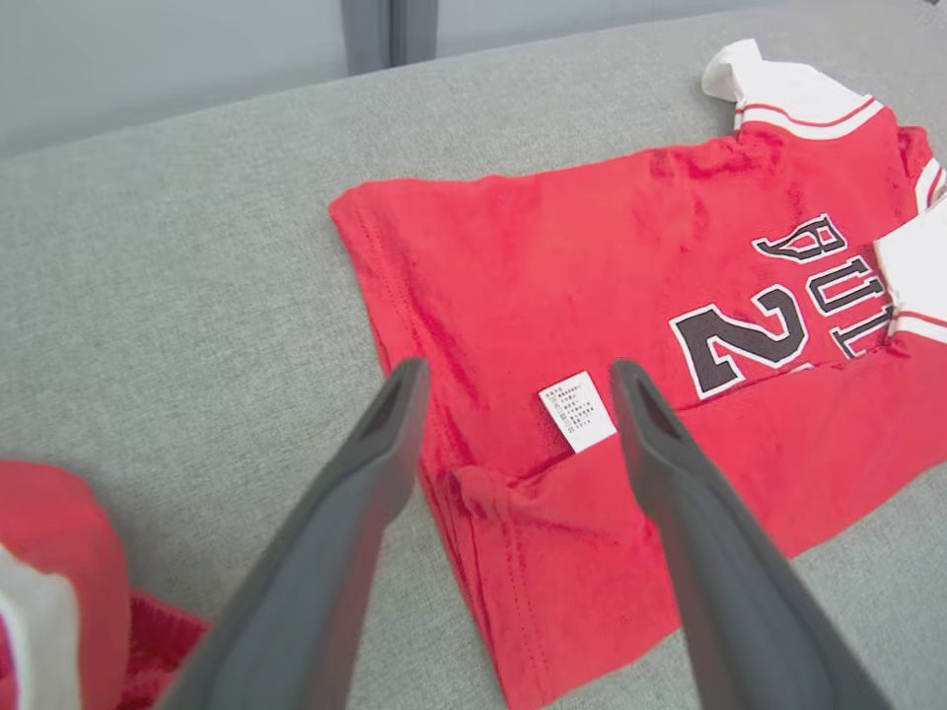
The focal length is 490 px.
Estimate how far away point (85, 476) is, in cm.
18.6
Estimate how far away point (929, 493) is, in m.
0.270
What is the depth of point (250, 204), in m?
0.247
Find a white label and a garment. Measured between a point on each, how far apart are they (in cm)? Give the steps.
White label: pixel (576, 410), depth ~ 22.6 cm
Garment: pixel (596, 275), depth ~ 26.5 cm
Gap in the image plane ~ 7.0 cm
Depth gap = 26.5 - 22.6 = 3.9 cm
Distance = sqrt(gap in the image plane**2 + depth gap**2) = sqrt(7.0**2 + 3.9**2) = 8.0 cm
